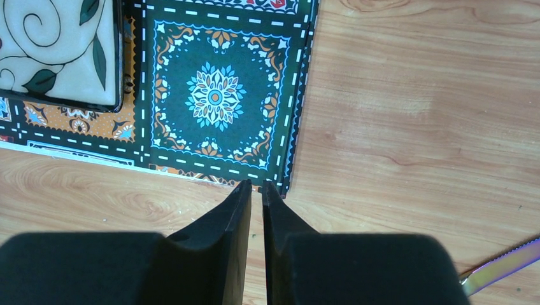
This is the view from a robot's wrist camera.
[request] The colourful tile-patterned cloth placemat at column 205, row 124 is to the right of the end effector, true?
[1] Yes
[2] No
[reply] [2]
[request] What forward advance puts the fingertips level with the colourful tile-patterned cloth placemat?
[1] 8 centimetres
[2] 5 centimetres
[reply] [1]
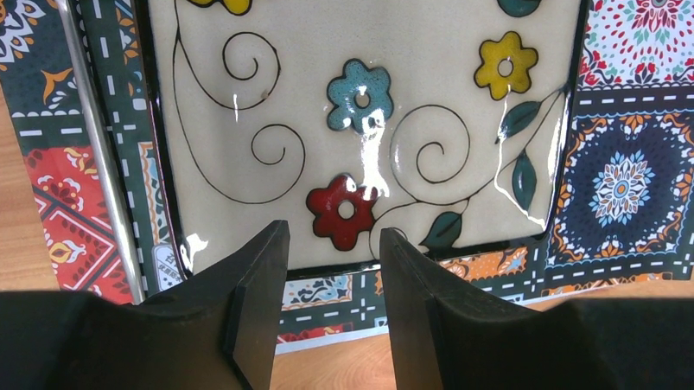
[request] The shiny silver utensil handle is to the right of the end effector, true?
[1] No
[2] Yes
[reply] [1]
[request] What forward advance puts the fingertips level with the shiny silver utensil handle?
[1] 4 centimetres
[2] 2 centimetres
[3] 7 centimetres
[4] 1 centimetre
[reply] [1]
